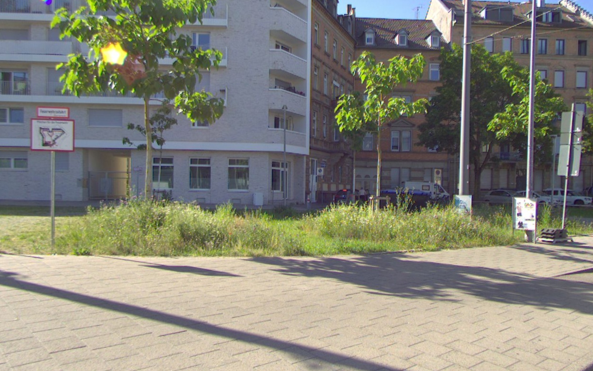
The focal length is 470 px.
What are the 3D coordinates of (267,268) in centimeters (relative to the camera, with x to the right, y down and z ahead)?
(-47, 129, 753)

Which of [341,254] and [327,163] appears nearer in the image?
[341,254]

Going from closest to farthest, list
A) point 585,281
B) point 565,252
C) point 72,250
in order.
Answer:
point 585,281
point 72,250
point 565,252

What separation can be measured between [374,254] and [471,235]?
4461 mm

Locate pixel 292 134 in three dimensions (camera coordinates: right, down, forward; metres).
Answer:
(-0.32, -3.68, 35.43)

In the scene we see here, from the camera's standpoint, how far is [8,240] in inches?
375

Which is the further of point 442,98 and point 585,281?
point 442,98

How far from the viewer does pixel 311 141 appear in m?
38.6

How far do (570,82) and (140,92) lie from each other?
176 feet

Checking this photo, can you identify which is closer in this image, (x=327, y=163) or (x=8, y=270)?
(x=8, y=270)

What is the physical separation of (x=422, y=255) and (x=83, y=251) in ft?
21.5

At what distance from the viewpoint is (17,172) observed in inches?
1324

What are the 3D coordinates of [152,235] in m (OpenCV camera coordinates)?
(-2.96, 0.98, 9.61)

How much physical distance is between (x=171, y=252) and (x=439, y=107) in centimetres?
3418

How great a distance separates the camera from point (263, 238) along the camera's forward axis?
10119 mm

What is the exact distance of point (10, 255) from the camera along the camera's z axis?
25.8 ft

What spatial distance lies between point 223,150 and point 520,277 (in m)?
28.4

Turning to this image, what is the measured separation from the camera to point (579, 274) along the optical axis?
28.0 ft

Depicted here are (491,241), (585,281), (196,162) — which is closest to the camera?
(585,281)

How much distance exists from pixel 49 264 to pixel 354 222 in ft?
25.2

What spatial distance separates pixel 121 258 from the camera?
7.98m

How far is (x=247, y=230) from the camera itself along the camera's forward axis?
32.3 feet

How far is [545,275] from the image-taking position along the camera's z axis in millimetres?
8263
